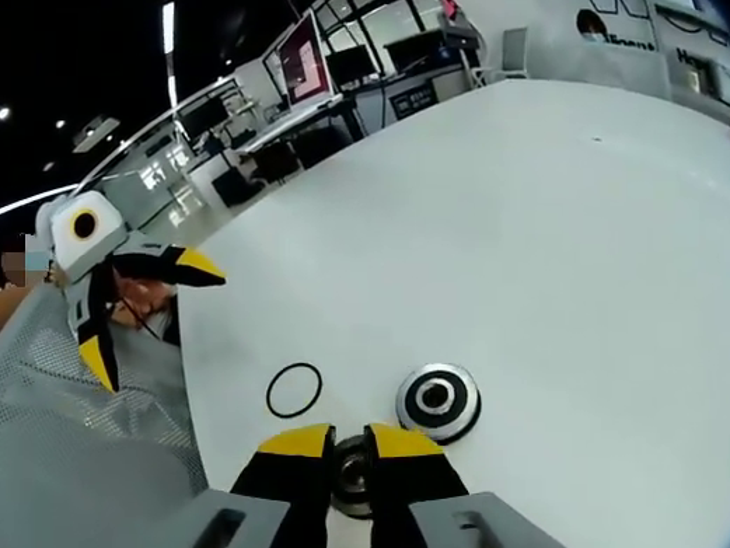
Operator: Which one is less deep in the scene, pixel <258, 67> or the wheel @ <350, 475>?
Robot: wheel @ <350, 475>
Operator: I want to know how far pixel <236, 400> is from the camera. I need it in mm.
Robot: 196
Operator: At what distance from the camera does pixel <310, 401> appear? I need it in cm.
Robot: 17.8
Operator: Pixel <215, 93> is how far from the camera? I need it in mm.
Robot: 3538
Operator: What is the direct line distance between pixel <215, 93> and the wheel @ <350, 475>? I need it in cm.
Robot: 504.0
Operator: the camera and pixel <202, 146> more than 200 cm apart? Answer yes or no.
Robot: Yes.
